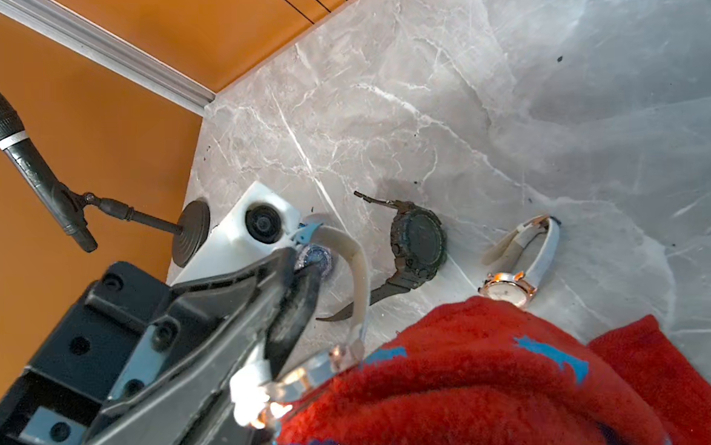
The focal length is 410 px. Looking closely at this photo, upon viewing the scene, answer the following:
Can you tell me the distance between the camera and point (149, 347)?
0.135 m

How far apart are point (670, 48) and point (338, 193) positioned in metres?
0.293

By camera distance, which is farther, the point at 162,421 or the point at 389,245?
the point at 389,245

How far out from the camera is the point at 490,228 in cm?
32.4

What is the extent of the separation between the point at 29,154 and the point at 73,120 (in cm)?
20.6

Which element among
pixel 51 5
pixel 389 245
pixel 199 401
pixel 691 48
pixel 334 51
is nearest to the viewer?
pixel 199 401

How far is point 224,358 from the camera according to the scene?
10.4cm

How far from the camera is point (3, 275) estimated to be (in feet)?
1.950

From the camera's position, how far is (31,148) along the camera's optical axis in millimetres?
515

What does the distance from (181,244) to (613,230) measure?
631 millimetres

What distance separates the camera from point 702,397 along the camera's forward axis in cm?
21.4

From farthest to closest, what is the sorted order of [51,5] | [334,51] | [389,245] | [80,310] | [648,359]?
1. [51,5]
2. [334,51]
3. [389,245]
4. [648,359]
5. [80,310]

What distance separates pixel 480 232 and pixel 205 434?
26.2 cm

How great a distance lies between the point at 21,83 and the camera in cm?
63.8

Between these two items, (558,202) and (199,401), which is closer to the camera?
(199,401)

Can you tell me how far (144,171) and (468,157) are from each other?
0.656 metres

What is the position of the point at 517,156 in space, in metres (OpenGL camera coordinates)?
(0.122, 0.046, -0.326)

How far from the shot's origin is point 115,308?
5.59 inches

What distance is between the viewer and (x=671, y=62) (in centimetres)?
27.6

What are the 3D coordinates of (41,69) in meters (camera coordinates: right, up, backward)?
(-0.537, 0.242, -0.662)

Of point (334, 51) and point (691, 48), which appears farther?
point (334, 51)

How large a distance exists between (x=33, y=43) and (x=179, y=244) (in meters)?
0.395

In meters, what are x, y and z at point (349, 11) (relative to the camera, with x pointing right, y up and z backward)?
(-0.011, 0.257, -0.550)
